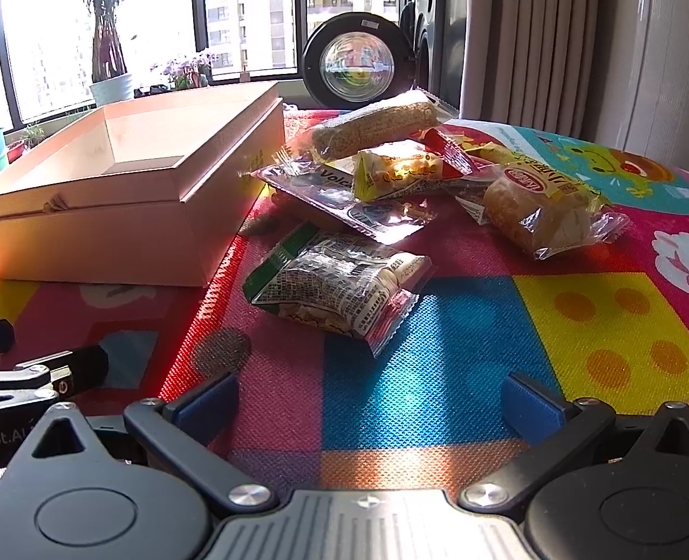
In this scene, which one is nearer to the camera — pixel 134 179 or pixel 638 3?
pixel 134 179

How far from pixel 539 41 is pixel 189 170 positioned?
0.77m

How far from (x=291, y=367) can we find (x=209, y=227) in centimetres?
8.9

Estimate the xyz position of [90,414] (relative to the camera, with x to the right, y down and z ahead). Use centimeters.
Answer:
(-10.9, 5.7, 14.1)

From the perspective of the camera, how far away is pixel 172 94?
1.048 ft

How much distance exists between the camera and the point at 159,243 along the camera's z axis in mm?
184

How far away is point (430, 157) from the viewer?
0.23 metres

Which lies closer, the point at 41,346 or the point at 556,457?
the point at 556,457

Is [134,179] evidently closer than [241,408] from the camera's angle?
No

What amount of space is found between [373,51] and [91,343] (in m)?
1.71

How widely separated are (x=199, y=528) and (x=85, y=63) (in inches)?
137.16

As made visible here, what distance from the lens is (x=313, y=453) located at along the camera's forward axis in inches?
5.14

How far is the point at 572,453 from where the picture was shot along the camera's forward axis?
0.06 m

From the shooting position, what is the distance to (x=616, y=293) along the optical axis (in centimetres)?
18.8

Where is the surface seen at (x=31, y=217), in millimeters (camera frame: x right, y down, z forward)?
(-180, -35, 178)

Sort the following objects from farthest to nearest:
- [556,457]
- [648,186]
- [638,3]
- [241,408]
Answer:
[638,3] > [648,186] > [241,408] > [556,457]

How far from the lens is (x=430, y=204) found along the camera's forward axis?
0.26 metres

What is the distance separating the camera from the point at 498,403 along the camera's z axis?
143 mm

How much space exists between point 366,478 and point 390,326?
0.226 feet

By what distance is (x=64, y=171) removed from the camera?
295 millimetres

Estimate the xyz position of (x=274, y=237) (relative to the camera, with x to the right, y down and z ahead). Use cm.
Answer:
(-4.2, -2.5, 23.8)

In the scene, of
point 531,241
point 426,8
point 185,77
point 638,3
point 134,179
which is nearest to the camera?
point 134,179

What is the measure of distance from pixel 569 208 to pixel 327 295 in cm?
13.9
